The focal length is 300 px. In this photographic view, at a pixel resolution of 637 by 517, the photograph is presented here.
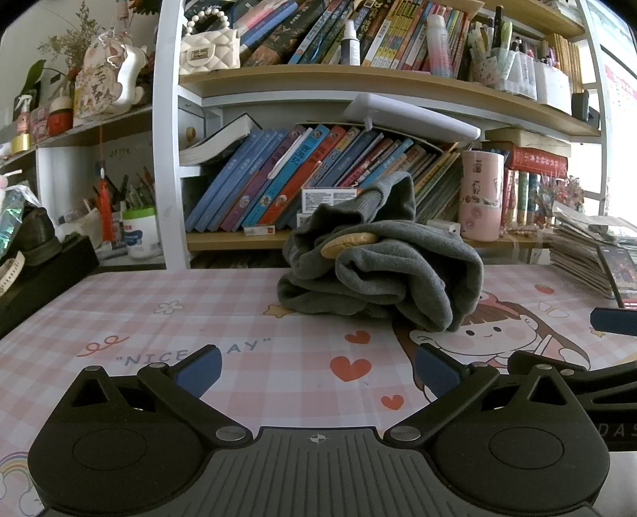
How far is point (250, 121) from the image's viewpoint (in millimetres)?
483

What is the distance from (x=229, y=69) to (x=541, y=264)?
0.680m

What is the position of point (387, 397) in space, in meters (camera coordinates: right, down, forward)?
(0.050, 0.091, 0.203)

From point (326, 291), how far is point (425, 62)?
496 mm

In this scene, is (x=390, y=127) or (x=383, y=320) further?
(x=390, y=127)

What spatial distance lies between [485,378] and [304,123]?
20.49 inches

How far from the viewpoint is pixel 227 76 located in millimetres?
387

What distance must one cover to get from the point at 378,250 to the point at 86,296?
436mm

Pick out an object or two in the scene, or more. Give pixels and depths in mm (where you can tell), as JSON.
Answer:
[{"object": "dark box", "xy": [44, 275]}, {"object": "pink checked desk mat", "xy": [199, 318], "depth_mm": 314}, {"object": "grey sweatshirt", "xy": [382, 263], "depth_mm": 221}, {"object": "bookshelf", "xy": [358, 84], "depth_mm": 449}]

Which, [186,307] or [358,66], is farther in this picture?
[358,66]

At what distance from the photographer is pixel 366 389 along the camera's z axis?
213mm

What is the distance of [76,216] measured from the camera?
1.853 ft

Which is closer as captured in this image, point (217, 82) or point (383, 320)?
point (383, 320)

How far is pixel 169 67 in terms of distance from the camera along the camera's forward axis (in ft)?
1.141

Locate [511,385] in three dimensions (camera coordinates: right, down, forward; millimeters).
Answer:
(56, 32, 70)

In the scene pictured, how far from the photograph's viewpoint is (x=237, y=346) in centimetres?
26.7

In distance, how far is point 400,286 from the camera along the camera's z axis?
0.774 ft

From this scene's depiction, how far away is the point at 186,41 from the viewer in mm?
352
